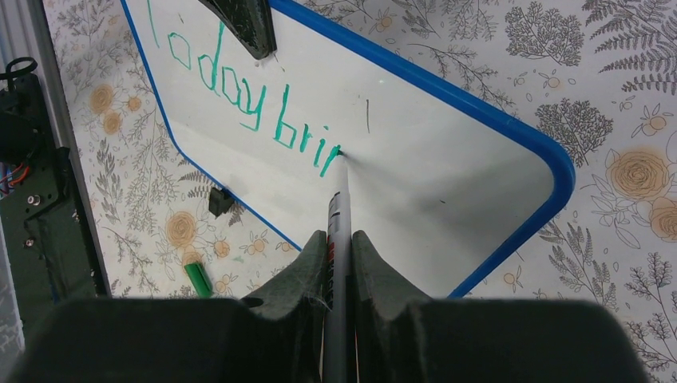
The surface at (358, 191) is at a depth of 203 millimeters.
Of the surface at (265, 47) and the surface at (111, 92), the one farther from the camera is the surface at (111, 92).
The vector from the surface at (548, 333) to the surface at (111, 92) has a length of 529 millimeters.
